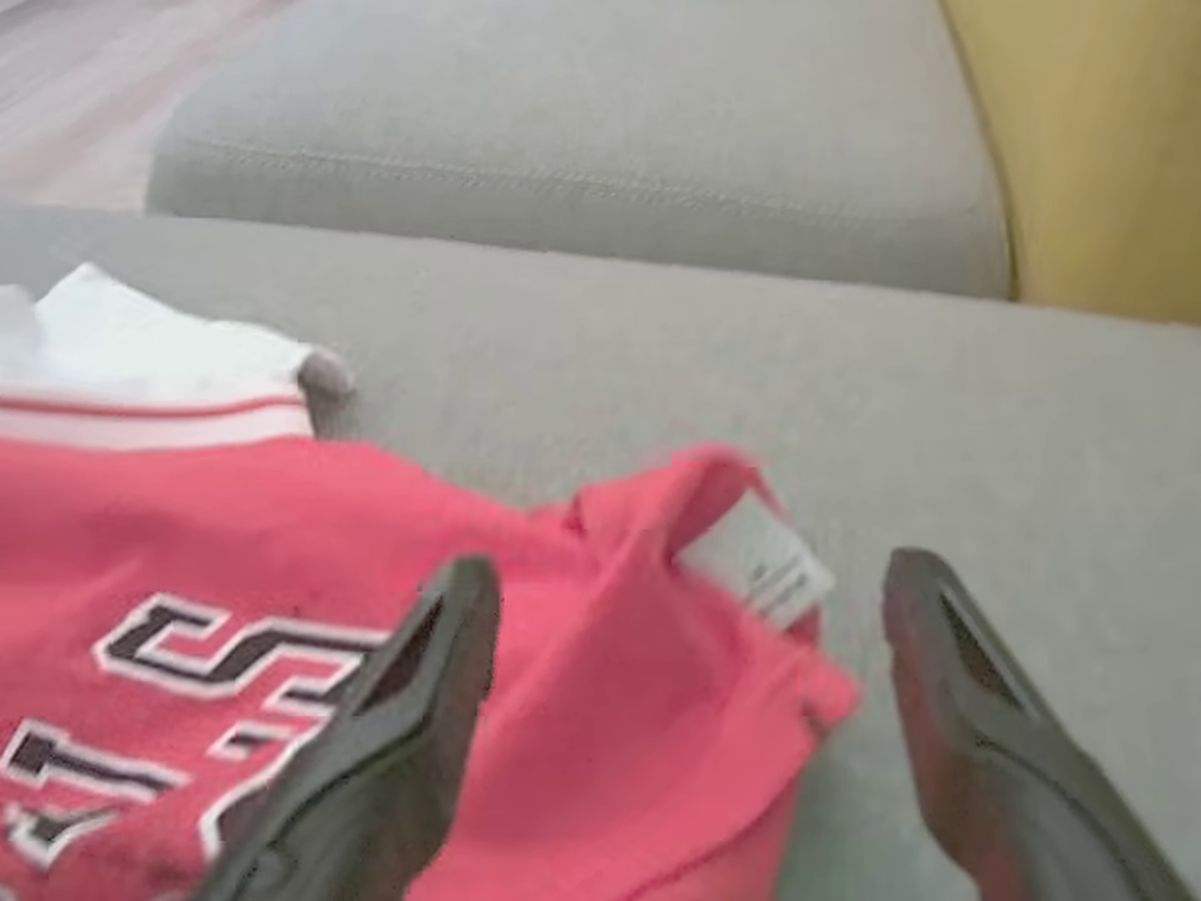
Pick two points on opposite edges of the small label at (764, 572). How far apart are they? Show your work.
True size ≈ 3.3 cm
Endpoints: (712, 523), (813, 618)
Size in pixels = sqrt((813 - 712)^2 + (618 - 523)^2) = 139 px
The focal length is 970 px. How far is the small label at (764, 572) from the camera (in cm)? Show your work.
Distance = focal length * true size / size in pixels = 970 * 3.3 / 139 = 23.0 cm
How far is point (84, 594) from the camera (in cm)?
23.3
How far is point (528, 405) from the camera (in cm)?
32.8
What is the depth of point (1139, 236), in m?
0.511
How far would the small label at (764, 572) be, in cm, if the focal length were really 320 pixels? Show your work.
Distance = focal length * true size / size in pixels = 320 * 3.3 / 139 = 7.6 cm
